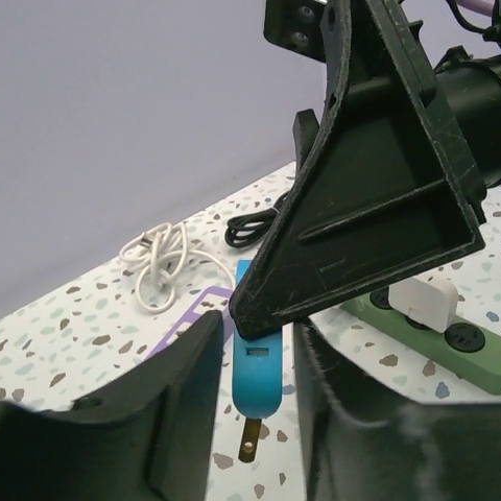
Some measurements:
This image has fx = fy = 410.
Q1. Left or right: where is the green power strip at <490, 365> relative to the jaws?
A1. right

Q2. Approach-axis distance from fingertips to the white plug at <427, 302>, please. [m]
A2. about 0.139 meters

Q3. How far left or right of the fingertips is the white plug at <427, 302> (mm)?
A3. right 148 millimeters

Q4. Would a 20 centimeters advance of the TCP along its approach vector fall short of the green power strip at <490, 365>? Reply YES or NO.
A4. NO

